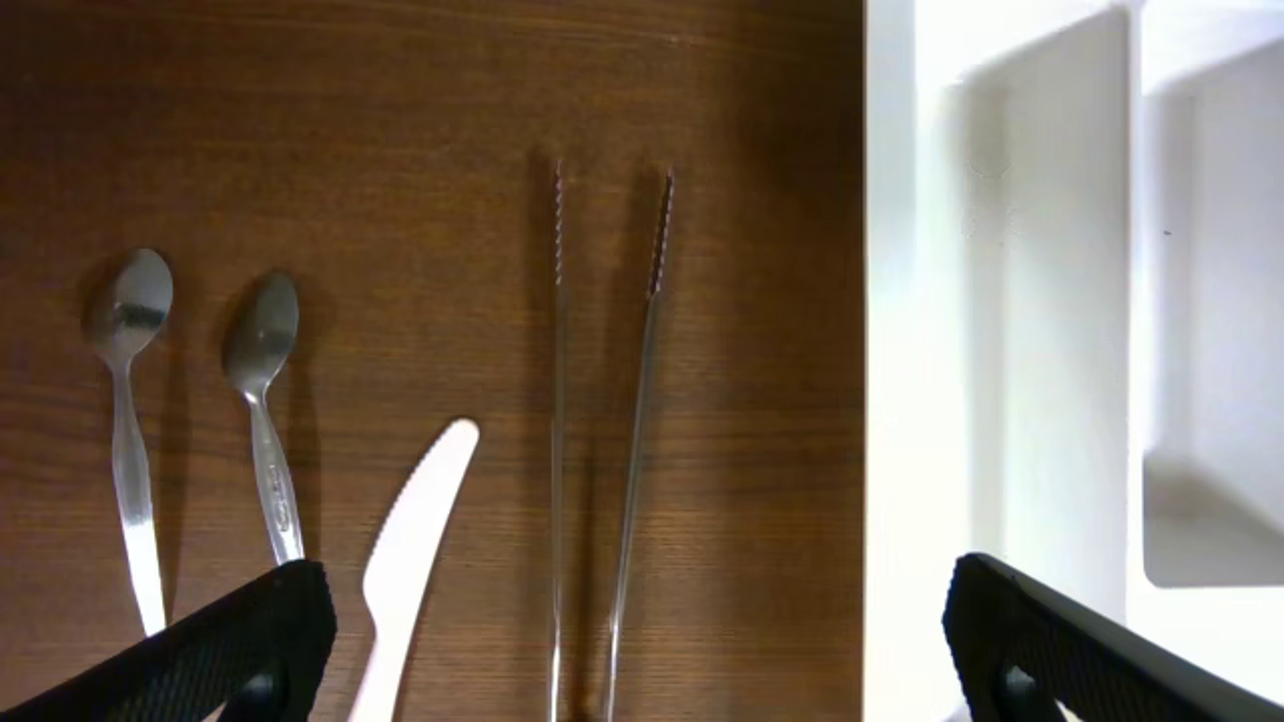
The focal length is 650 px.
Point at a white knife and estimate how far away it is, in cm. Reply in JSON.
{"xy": [404, 554], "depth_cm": 23.7}
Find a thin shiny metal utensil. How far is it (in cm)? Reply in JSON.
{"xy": [127, 313], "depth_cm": 22.9}
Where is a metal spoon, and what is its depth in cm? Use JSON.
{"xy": [265, 329], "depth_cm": 23.3}
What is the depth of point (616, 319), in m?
0.246
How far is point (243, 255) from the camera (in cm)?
23.4
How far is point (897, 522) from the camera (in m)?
0.201
